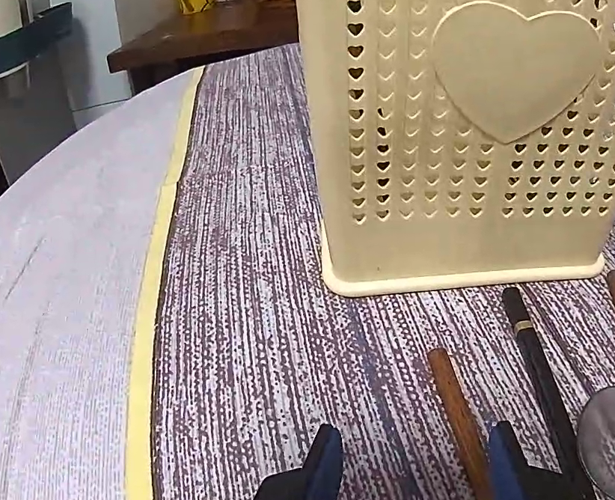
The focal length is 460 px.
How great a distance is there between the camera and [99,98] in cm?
85.7

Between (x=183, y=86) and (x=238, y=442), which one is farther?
(x=183, y=86)

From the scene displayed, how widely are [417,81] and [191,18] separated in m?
0.908

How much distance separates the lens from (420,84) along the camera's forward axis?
133 millimetres

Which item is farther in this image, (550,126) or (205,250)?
(205,250)

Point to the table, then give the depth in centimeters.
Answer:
(284, 373), 16.6 centimeters

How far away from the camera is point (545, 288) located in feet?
0.595

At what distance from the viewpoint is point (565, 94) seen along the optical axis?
5.06 inches

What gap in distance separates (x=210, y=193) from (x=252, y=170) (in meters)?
0.030

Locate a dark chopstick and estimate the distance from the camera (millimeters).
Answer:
[539, 358], 150 millimeters

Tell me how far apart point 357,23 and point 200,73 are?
364 mm

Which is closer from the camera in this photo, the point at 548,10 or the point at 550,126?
the point at 548,10

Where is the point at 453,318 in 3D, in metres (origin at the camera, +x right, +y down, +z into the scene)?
(0.058, 0.027, 0.175)

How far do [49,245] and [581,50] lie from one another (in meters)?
0.289

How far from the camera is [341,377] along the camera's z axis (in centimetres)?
16.1

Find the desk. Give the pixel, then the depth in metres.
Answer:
[45,336], 0.198 metres

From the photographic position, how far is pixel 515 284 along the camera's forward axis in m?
0.186

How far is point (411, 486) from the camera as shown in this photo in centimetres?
12.5

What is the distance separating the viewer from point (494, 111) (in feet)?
0.447

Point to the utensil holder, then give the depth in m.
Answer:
(494, 111), 0.136 m

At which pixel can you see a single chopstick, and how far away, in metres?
(464, 412), 0.139 metres

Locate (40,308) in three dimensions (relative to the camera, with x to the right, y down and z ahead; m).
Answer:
(-0.145, 0.024, 0.215)
